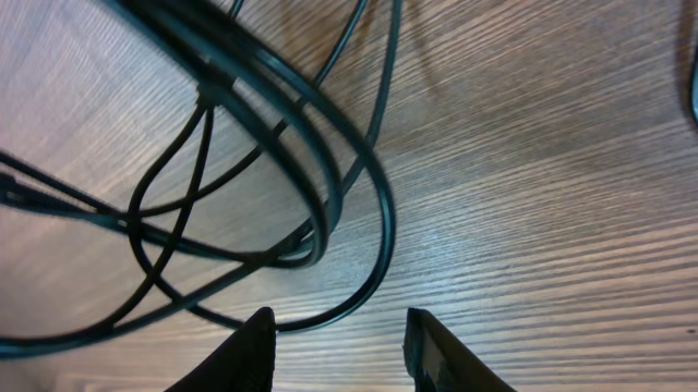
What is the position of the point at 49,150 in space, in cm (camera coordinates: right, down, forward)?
(-22.8, -3.4, 27.0)

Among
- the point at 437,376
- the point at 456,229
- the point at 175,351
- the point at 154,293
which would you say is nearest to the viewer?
the point at 437,376

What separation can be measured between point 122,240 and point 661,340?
0.364m

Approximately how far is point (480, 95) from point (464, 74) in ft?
0.036

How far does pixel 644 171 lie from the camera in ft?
0.460

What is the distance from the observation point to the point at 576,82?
134 mm

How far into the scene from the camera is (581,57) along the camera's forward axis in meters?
0.130

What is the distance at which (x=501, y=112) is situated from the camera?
0.148 metres

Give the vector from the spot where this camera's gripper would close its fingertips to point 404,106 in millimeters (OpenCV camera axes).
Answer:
(27, -75, 66)

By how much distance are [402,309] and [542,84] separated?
149 millimetres

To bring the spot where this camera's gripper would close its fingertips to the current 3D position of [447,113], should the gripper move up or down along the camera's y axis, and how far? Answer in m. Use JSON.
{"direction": "up", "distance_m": 0.071}

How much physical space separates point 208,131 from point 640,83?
20.2 cm

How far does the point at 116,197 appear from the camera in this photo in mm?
268

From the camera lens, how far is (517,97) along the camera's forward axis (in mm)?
143

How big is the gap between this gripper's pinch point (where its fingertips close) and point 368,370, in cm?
19.6

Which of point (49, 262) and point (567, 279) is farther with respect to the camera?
point (49, 262)

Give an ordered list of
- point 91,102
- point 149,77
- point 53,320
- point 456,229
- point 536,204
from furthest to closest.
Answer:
point 53,320, point 91,102, point 149,77, point 456,229, point 536,204

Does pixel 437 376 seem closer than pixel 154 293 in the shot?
Yes

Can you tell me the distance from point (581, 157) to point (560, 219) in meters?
0.031

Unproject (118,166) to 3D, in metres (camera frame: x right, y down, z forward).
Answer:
(-0.162, -0.021, 0.250)

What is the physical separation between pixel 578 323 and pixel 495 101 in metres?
0.128

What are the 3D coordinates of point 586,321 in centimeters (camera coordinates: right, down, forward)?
(12.4, 6.6, 18.1)

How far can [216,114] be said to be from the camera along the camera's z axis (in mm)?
199

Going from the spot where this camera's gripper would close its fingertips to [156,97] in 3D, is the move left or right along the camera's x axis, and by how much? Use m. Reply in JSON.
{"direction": "left", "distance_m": 0.112}

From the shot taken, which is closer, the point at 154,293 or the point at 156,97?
the point at 156,97

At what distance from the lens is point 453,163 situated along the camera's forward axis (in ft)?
0.544

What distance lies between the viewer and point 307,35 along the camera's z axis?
161 millimetres
